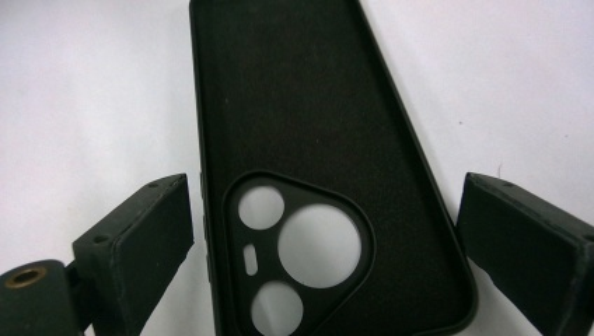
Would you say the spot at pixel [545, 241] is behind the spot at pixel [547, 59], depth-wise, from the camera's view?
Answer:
nope
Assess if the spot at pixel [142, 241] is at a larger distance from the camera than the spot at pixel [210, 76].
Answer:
nope
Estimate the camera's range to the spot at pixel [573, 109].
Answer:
11.6 cm
